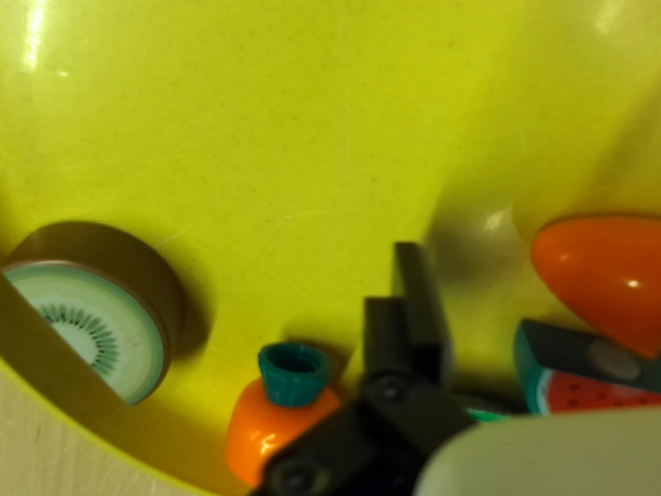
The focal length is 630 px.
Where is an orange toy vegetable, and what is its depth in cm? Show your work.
Location: (623, 267)
Opposite edges: (589, 323), (641, 219)
Apparent span = √((641 - 589)² + (323 - 219)²) = 116 px
True span ≈ 3.0 cm
Depth = focal length × true span / apparent span = 630 × 3.0 / 116 = 16.3 cm
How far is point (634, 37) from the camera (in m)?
0.142
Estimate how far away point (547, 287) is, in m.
0.169
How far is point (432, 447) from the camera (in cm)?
9.1
